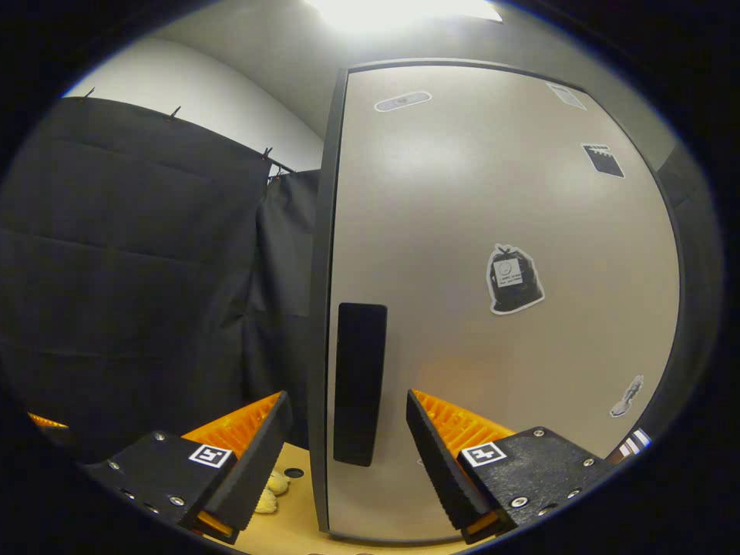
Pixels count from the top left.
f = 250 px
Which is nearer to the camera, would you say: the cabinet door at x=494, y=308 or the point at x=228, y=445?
the point at x=228, y=445

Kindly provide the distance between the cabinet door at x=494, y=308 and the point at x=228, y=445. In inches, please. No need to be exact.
8 inches

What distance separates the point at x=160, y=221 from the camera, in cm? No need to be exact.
57 centimetres

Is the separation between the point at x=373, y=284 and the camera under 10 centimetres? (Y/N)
N

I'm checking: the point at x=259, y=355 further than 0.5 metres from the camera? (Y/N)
Y

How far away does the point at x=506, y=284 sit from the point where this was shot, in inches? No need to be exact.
7 inches

